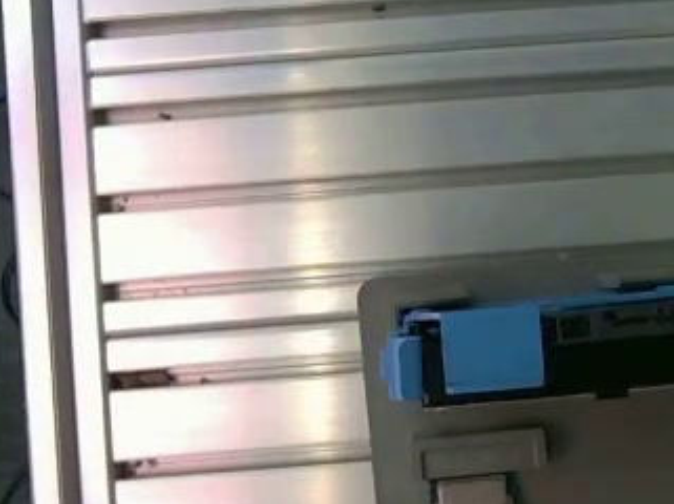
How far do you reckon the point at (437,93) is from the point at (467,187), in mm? 46 mm
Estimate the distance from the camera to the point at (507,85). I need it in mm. Approximately 379 mm.
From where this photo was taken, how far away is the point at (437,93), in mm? It's 382 mm away.
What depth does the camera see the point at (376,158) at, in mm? 381 mm, roughly.
